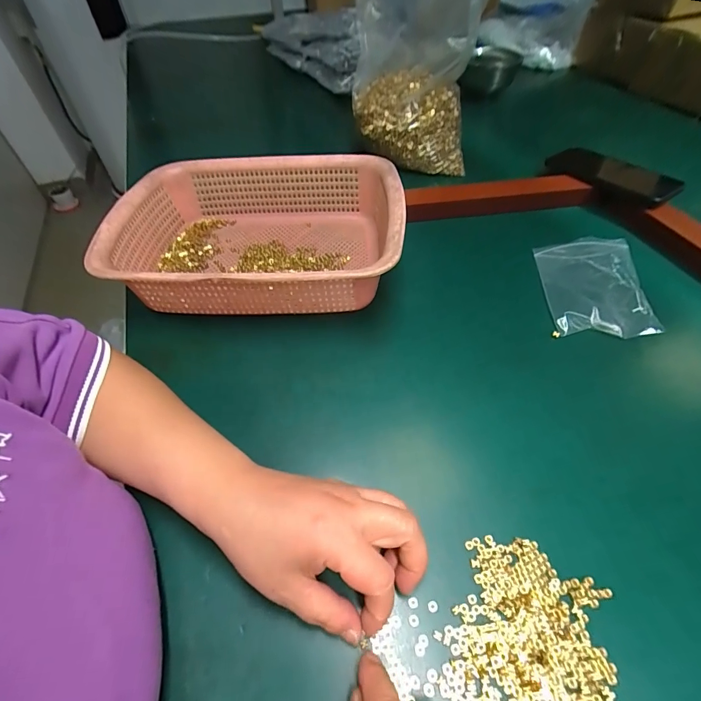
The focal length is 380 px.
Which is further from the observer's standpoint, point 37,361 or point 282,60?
point 282,60

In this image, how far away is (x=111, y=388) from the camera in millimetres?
284

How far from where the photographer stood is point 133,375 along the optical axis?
0.303m

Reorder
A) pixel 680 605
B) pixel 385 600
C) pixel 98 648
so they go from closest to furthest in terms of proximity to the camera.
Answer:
pixel 98 648
pixel 385 600
pixel 680 605

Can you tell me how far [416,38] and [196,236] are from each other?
38.3 centimetres

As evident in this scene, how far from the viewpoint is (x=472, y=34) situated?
1.466 ft

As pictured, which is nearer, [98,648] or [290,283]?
[98,648]

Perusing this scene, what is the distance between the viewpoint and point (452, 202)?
51.0cm

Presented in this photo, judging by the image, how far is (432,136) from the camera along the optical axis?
54.8 centimetres

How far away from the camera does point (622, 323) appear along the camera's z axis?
1.256 feet

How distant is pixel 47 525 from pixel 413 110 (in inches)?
22.87

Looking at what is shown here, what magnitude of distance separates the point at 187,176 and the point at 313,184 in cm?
15.8

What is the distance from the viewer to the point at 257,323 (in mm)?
401

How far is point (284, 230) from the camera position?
506 millimetres

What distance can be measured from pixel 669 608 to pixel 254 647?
0.267 meters

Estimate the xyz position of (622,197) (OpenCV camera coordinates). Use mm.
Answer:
(347, -195, 488)

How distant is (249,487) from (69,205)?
2.473 metres

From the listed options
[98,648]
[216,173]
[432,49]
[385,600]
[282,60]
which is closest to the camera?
[98,648]

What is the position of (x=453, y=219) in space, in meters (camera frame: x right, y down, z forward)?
(0.138, -0.177, 0.515)

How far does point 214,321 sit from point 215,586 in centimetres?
24.7

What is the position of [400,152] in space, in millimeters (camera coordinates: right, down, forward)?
(73, -293, 563)

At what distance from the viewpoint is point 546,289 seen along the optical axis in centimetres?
42.3

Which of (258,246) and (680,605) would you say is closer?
(680,605)
